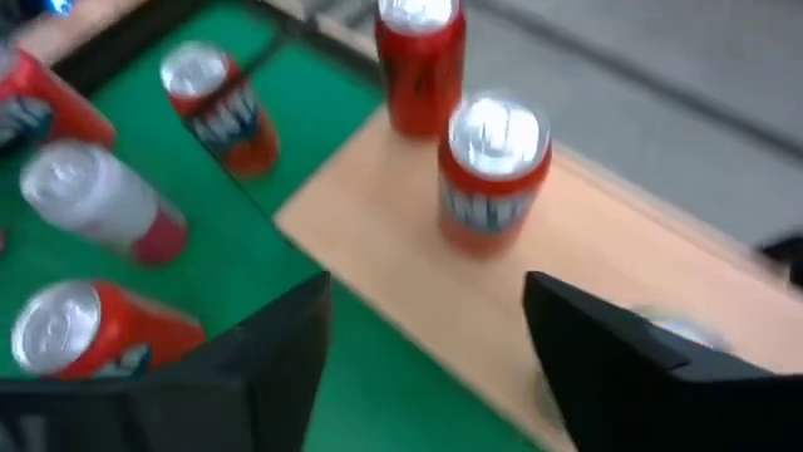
(1) The red can at <419, 29> remains still. In the picture, must the Fanta can at <232, 129> travel down or up to get to it?
Solution: Up.
(2) Please indicate whether the gripper jaws are to the right or left of the Fanta can at <232, 129> in the image.
Solution: Right.
(3) From the camera's view, does the Fanta can at <232, 129> sit to the right or to the left of the red can at <419, 29>?
Solution: Left.
